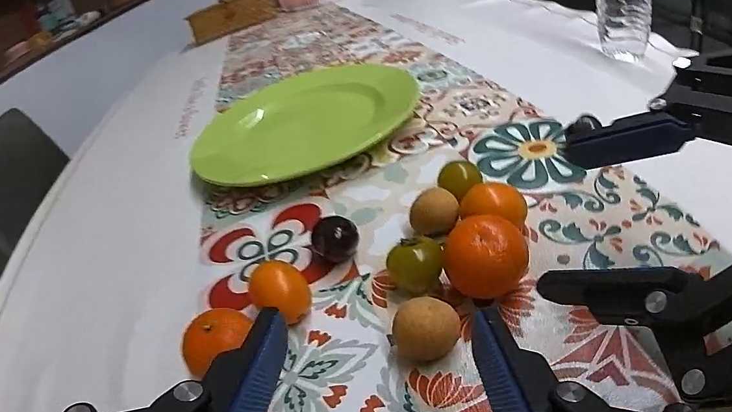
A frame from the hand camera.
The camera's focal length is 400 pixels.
grip width for the dark plum @ (335,240): 0.026 m.
the dark plum @ (335,240) z distance from camera: 0.214 m.
closer one (the empty green plate @ (306,123), the wooden box @ (231,15)): The empty green plate.
